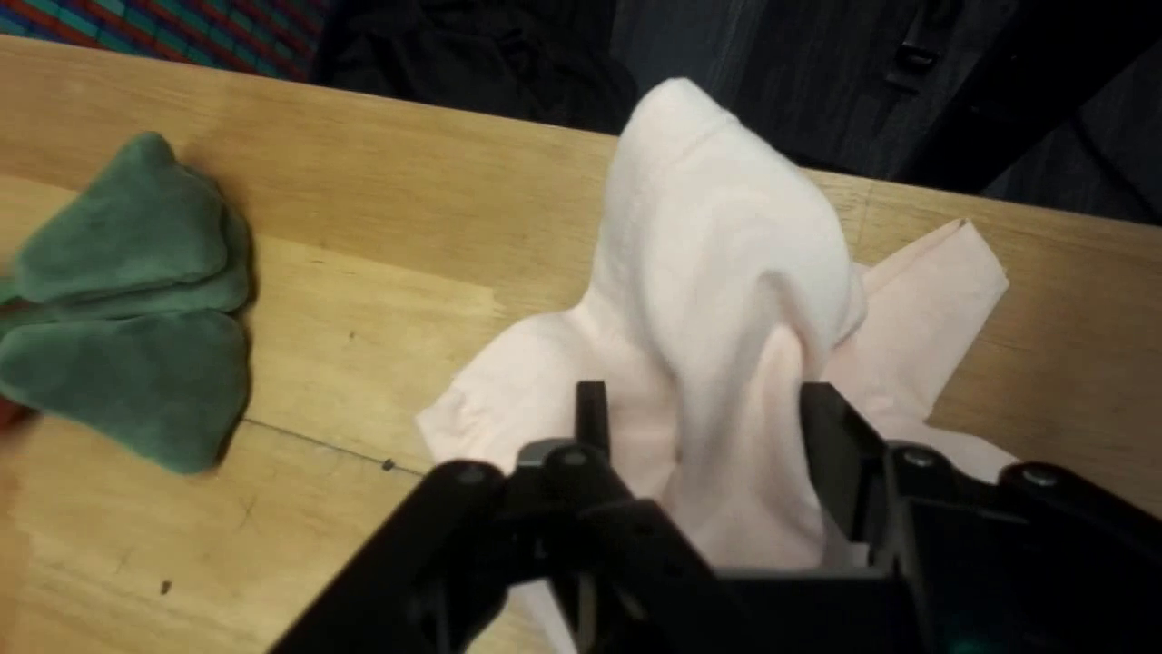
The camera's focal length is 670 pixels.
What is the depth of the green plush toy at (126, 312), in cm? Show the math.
Physical size ≈ 11.8 cm
Edges: (118, 442), (137, 136)
Size in the image = √((137 - 118)² + (442 - 136)²) = 307 px
Distance = focal length × physical size / size in the image = 670 × 11.8 / 307 = 25.8 cm
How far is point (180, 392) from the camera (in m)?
0.261
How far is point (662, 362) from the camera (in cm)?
18.5
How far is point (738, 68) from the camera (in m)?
1.111
